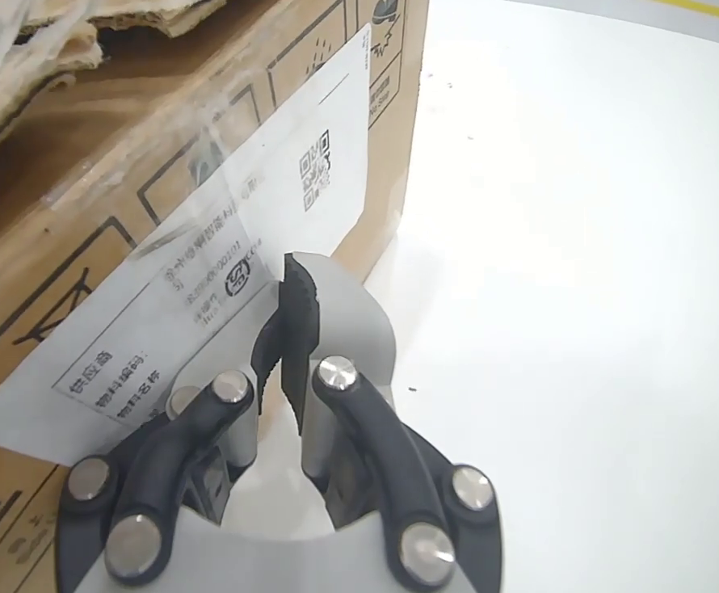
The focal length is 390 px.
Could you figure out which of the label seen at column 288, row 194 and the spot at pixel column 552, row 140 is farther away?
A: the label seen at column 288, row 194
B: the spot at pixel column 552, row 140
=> B
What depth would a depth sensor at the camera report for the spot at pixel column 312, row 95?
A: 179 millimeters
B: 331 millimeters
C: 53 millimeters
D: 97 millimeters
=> D
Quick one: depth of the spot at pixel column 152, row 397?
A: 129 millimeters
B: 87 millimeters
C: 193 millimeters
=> B
